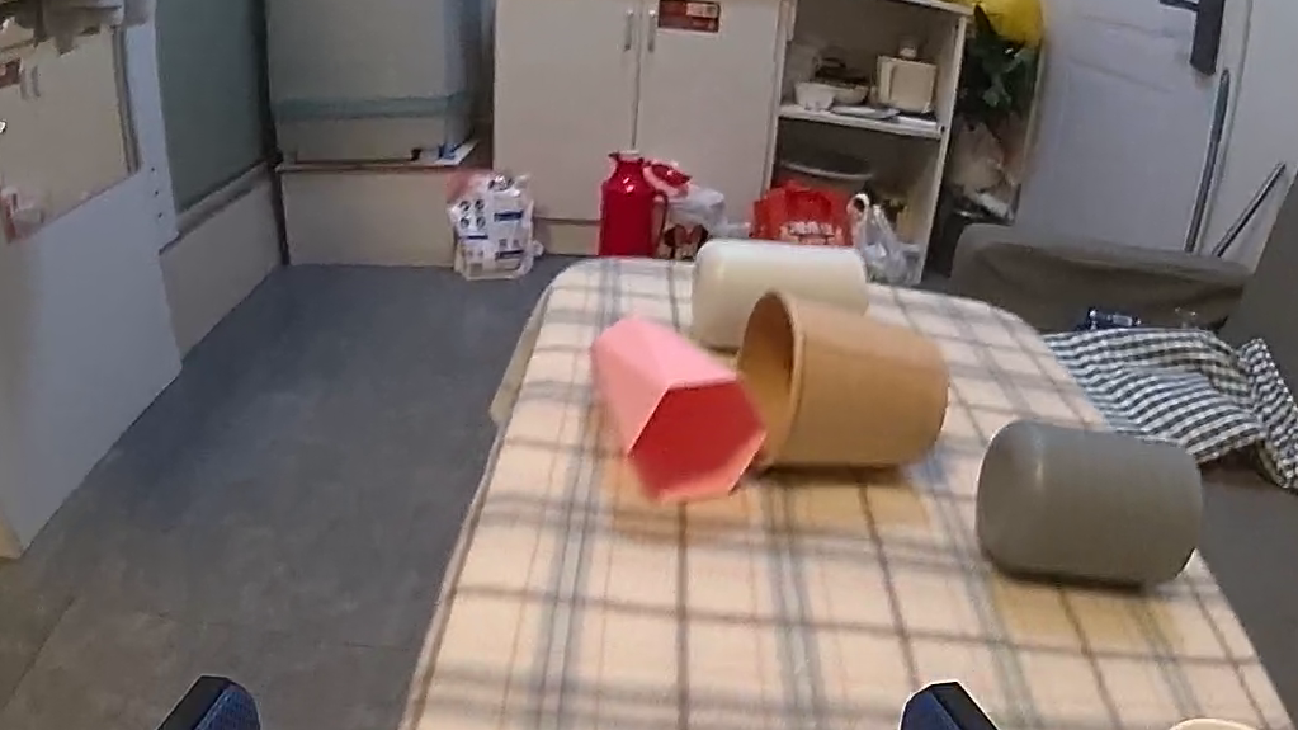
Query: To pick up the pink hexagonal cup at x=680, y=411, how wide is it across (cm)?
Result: The pink hexagonal cup at x=680, y=411: about 6.1 cm.
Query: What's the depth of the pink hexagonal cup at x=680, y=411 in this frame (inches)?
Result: That's 13.4 in.
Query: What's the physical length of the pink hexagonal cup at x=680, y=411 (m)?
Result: Probably 0.102 m.
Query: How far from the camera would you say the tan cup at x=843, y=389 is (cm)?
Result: 34.3 cm.
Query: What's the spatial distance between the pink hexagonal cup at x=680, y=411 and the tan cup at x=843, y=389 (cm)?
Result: approx 7.7 cm
